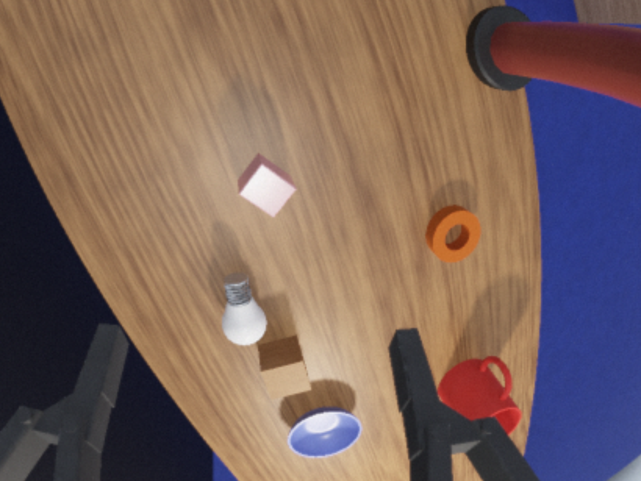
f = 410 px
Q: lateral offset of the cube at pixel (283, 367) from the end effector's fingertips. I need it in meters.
Right 0.021 meters.
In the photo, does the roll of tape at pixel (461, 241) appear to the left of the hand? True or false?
False.
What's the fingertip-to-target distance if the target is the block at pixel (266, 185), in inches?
Around 9.3 inches.
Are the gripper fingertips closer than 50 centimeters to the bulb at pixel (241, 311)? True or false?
True.
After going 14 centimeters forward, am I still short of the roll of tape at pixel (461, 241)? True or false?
True.
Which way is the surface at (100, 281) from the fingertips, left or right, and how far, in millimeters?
Left 179 millimeters.
